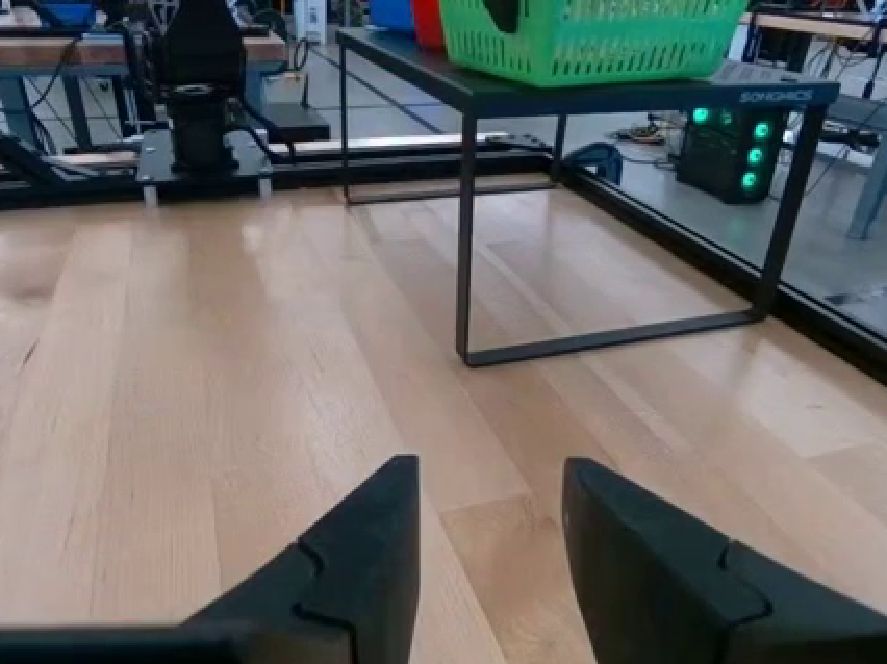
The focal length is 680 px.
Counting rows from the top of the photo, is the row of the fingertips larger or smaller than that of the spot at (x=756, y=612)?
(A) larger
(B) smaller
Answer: B
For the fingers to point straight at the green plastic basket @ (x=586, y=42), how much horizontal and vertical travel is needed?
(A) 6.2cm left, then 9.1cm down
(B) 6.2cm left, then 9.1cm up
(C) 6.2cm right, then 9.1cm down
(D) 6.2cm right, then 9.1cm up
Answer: D
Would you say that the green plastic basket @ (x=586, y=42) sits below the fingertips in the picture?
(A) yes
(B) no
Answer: B
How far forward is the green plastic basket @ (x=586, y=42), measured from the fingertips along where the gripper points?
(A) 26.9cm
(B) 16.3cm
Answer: A
